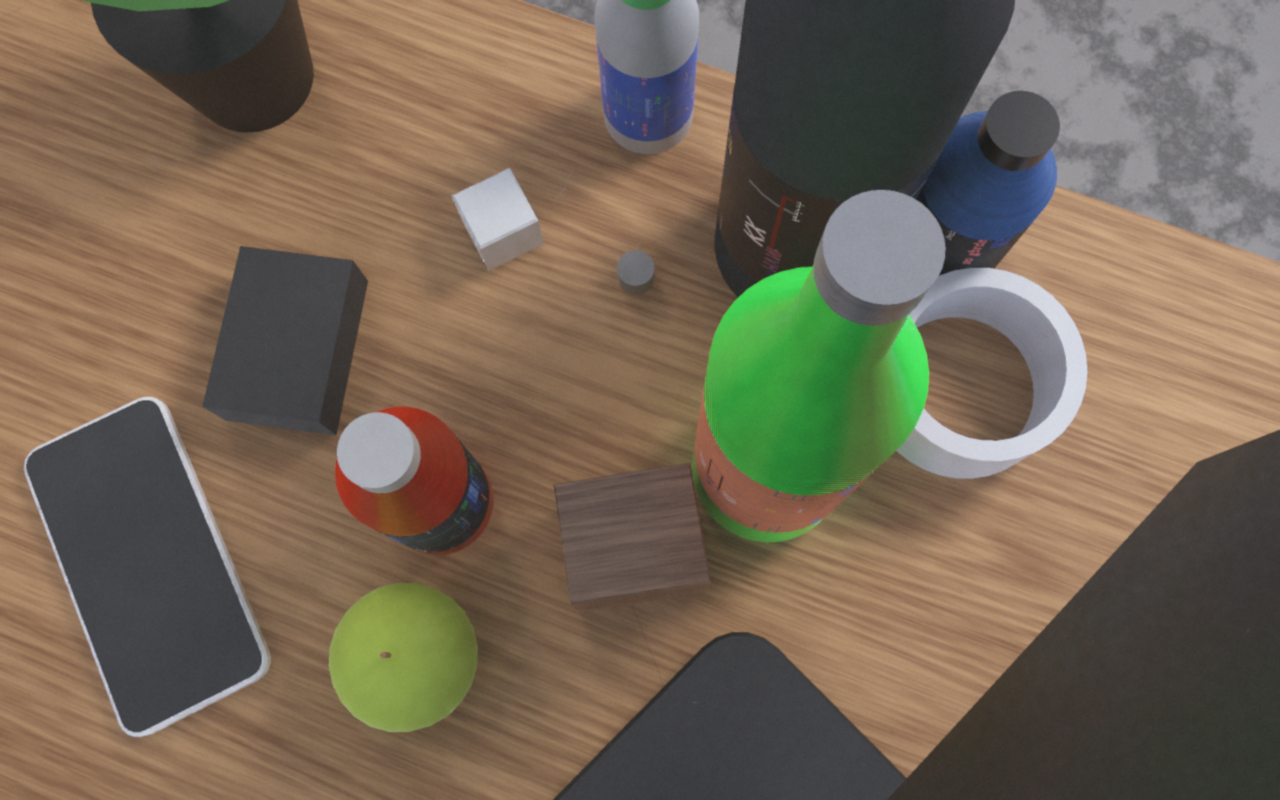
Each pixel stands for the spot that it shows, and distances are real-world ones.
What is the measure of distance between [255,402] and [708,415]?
0.252m

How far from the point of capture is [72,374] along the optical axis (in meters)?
0.584

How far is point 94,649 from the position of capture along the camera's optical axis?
542mm

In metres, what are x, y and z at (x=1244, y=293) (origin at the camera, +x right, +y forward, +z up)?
(0.316, 0.585, 0.056)

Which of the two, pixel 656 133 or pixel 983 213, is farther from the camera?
pixel 656 133

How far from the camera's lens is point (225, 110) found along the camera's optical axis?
579 mm

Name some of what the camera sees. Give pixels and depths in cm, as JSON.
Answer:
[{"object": "block", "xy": [631, 538], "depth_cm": 49.3}]

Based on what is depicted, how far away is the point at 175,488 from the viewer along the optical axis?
56.0 cm

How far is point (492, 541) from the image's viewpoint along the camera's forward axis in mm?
560

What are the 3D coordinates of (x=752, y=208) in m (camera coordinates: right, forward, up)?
(0.048, 0.480, 0.082)

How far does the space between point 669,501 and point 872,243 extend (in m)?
0.242

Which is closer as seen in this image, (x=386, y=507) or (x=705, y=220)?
(x=386, y=507)

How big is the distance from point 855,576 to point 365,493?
9.65 inches

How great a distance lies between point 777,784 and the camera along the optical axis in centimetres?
52.0

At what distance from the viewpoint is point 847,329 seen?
295 millimetres

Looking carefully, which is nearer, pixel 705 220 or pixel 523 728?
pixel 523 728

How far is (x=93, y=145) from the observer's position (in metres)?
0.615

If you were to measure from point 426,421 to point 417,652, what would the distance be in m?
0.103
